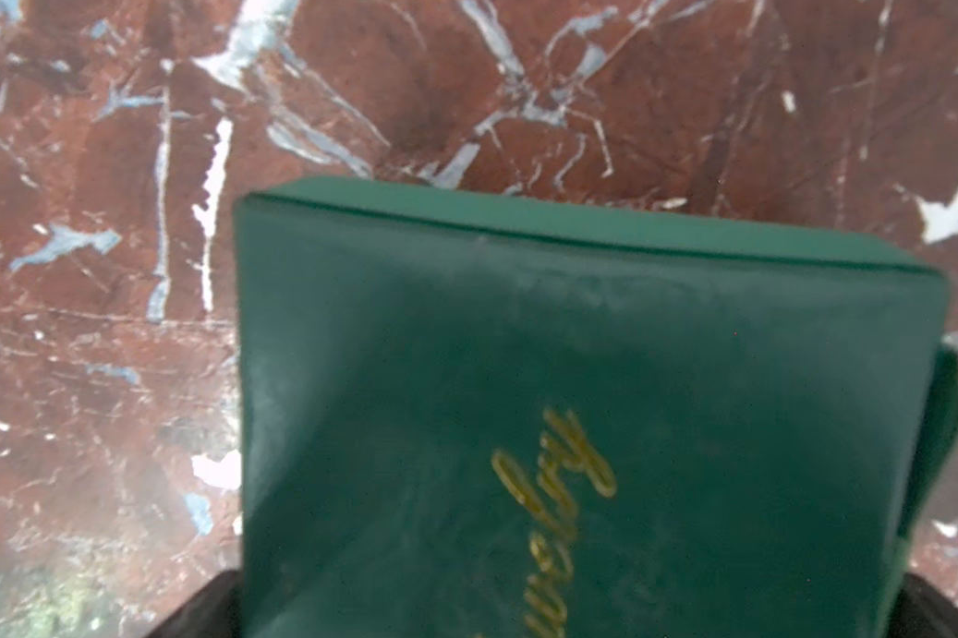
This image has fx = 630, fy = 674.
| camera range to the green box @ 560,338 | 7.3 centimeters |
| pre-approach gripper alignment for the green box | 0.0 centimeters to the left, 4.6 centimeters up |
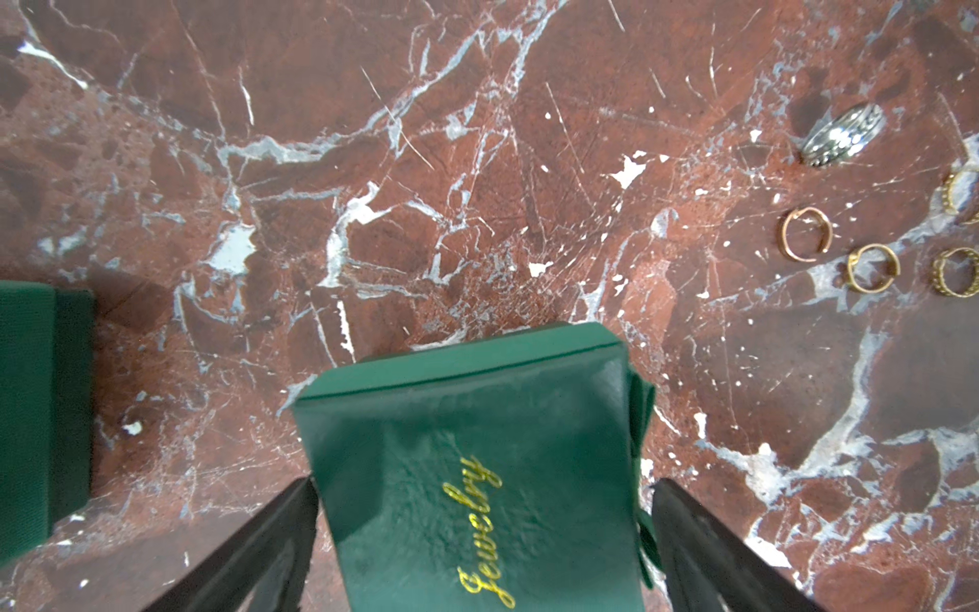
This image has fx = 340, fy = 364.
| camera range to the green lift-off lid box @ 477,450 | 8.6 centimeters |
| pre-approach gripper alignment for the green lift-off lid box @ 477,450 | 0.3 centimeters to the left, 1.9 centimeters up |
